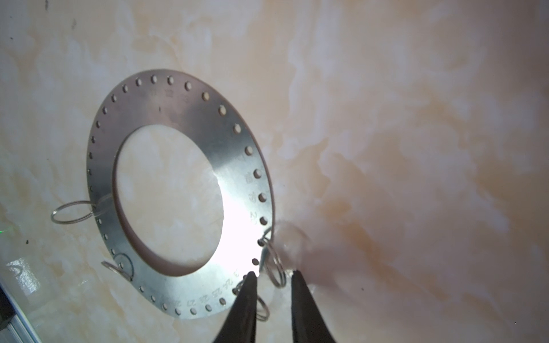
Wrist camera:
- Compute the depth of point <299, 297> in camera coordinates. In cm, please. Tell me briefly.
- In this image, the depth of point <299, 297> is roughly 7.5 cm.
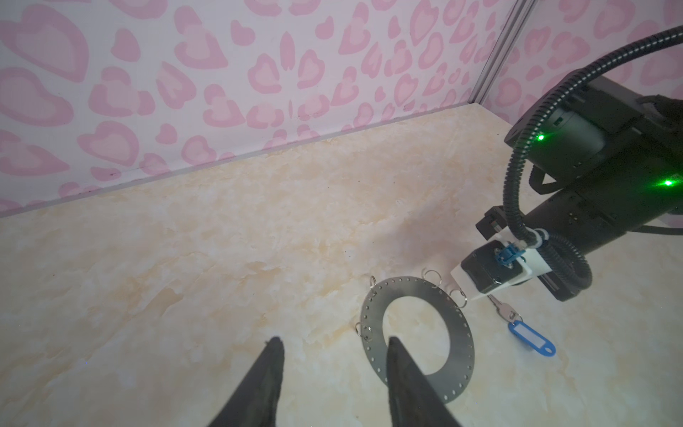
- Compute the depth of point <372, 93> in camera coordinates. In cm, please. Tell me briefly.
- In this image, the depth of point <372, 93> is roughly 56.3 cm.
